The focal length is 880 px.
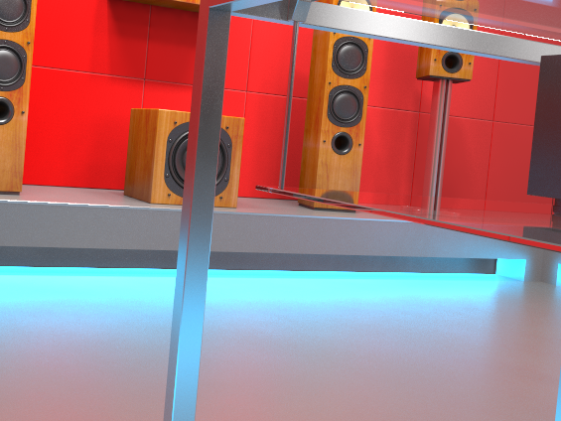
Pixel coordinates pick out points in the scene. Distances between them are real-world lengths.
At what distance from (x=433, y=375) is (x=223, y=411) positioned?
0.64 metres

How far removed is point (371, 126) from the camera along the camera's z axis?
4471mm

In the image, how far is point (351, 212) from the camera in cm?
383

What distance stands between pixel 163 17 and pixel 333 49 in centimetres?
79

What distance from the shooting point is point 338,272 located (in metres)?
3.74

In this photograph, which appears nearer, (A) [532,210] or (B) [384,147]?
(A) [532,210]

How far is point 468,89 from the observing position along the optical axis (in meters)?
4.72

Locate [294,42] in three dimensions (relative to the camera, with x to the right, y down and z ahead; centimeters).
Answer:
(1, -17, 89)

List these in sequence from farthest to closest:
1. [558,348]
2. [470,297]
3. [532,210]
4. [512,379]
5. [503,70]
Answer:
[503,70]
[470,297]
[558,348]
[512,379]
[532,210]

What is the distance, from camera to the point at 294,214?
3.42 metres

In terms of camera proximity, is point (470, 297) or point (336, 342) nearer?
point (336, 342)

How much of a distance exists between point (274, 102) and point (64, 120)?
3.31ft

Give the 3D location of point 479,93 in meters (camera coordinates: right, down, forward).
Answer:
(1.08, -0.64, 4.76)

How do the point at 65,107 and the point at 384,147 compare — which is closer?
the point at 65,107

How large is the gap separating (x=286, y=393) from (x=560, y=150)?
3.75ft

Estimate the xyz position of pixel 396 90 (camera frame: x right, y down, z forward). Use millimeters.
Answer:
(600, -618, 4517)

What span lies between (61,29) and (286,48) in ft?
3.52

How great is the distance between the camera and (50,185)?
3775 mm

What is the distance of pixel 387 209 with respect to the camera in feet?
2.35

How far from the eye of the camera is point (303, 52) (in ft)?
13.9

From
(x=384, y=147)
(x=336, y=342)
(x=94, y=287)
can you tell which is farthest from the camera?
(x=384, y=147)

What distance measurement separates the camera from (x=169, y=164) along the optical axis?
335 cm

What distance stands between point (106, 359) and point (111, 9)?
2191 mm
